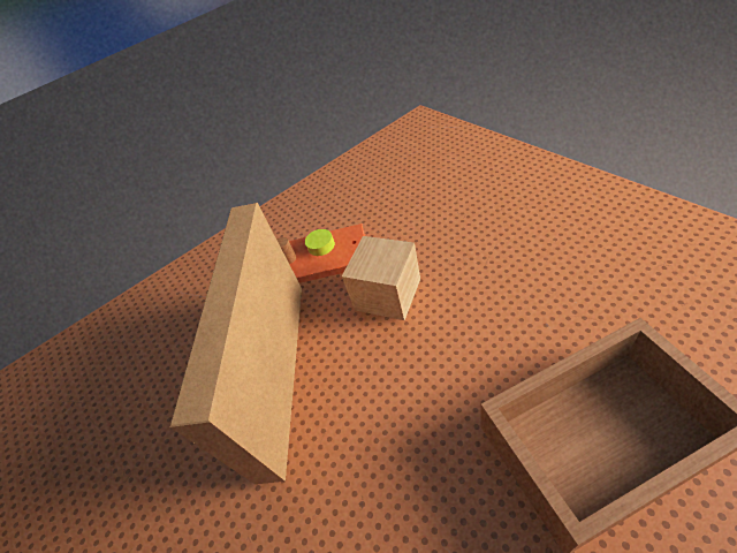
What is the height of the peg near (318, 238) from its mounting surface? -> About 11 millimetres.
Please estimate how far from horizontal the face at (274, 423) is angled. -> About 90°.
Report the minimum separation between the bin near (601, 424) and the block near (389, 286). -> About 112 millimetres.
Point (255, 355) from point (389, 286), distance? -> About 119 millimetres.
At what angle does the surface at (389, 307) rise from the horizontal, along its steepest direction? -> About 90°.
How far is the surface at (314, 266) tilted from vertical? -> About 89°.
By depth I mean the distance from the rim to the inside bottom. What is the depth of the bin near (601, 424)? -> About 33 millimetres.
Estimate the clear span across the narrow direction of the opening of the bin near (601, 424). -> About 71 millimetres.
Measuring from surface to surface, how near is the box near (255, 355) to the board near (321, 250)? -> About 7 millimetres.
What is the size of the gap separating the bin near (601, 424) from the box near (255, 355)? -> About 146 millimetres.
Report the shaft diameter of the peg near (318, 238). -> About 29 millimetres.
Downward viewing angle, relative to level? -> About 48°.
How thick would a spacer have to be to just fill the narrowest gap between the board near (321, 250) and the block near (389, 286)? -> About 8 millimetres.
